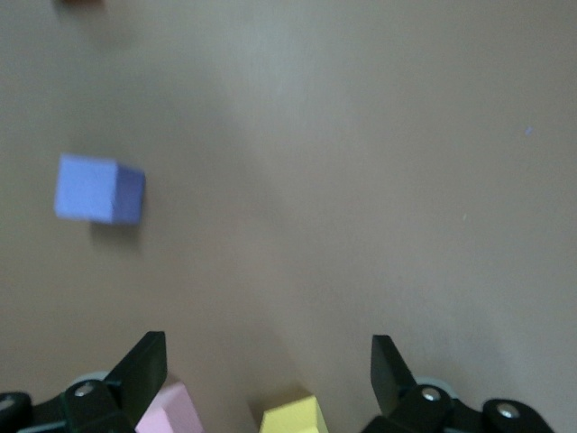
Q: What's the depth to the spot at pixel x=353, y=308?
A: about 38.0 cm
Q: How far is the spot at pixel x=119, y=419 from me, looking through this camera?
A: about 8.5 cm
Q: Say the depth of the spot at pixel x=122, y=215.
A: about 35.9 cm
Q: What's the camera's distance to the spot at pixel x=79, y=224?
A: about 40.3 cm
Q: How far back from the lens is the spot at pixel x=97, y=394?
A: about 10.2 cm
Q: what is distance of the spot at pixel x=192, y=410 to the camera
A: about 38.1 cm
